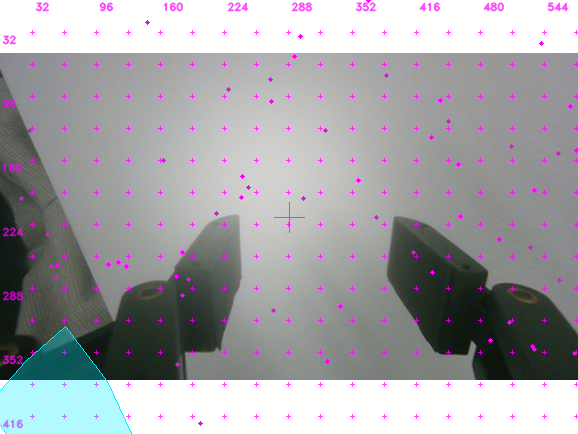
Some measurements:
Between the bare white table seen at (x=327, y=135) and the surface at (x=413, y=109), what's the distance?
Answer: about 59 millimetres
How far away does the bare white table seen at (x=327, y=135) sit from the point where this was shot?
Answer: about 193 millimetres
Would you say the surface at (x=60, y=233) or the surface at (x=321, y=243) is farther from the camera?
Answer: the surface at (x=60, y=233)
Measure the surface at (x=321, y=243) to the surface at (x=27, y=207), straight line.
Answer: about 288 millimetres
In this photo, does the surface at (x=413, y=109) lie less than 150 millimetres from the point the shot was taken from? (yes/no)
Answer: no
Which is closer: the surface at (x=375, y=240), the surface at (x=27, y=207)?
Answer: the surface at (x=375, y=240)
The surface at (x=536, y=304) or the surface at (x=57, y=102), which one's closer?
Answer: the surface at (x=536, y=304)
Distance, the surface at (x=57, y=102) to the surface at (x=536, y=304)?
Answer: about 295 millimetres
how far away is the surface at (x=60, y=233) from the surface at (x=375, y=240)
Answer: about 246 millimetres
